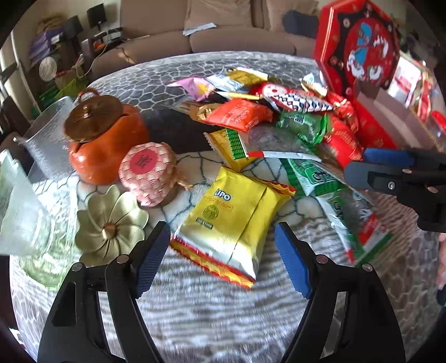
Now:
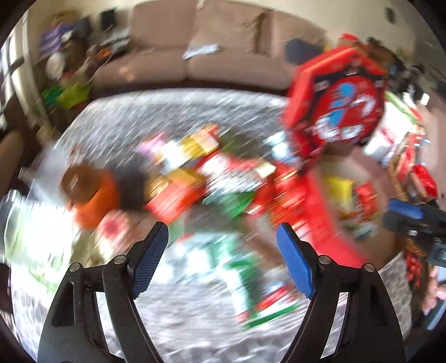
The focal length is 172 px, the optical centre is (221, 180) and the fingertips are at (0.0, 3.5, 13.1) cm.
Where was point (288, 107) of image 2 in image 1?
[317, 46]
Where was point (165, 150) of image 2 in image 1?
[211, 80]
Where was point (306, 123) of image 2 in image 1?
[336, 60]
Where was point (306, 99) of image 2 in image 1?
[334, 35]
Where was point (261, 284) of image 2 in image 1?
[353, 212]
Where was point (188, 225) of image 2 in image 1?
[252, 145]
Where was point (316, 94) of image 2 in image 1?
[343, 31]
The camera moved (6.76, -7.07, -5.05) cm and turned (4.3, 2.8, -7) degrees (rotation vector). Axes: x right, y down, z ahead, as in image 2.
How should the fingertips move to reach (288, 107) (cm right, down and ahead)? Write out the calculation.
Match in image 1: (317, 46)
Lens distortion: too large to triangulate
Estimated depth ~ 26.2 cm
Right of the camera ~ 11.5 cm
Down from the camera ~ -12.4 cm
Offset = (right, down, depth) - fingertips = (11.5, -12.4, 26.2) - (0.0, 3.5, 13.1) = (11.5, -15.9, 13.1) cm
Between the fingers? no
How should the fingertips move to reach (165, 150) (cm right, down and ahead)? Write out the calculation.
Match in image 1: (211, 80)
Lens distortion: too large to triangulate
Estimated depth ~ 25.6 cm
Right of the camera ~ -8.7 cm
Down from the camera ~ -4.6 cm
Offset = (right, down, depth) - fingertips = (-8.7, -4.6, 25.6) - (0.0, 3.5, 13.1) = (-8.7, -8.1, 12.5) cm
Between the fingers? no
